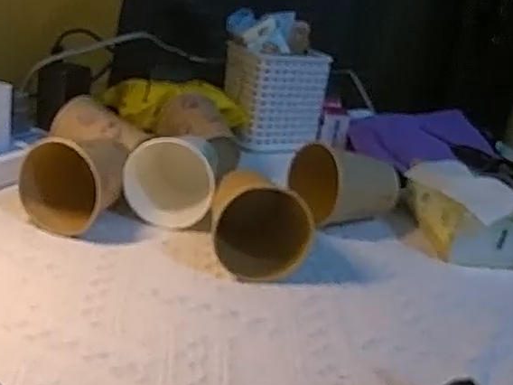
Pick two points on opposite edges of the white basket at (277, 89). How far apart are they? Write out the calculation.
Real size ≈ 11.3 cm
Edge pixels: (269, 151), (279, 54)
Size in the image = √((279 - 269)² + (151 - 54)²) = 98 px
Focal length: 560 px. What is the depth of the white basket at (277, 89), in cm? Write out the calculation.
Distance from the camera = focal length · real size / size in the image = 560 · 11.3 / 98 = 64.6 cm
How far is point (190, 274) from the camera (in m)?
0.385
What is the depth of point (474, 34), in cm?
105.7
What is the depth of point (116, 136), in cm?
47.0
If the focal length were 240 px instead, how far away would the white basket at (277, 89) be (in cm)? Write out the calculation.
Distance from the camera = focal length · real size / size in the image = 240 · 11.3 / 98 = 27.7 cm
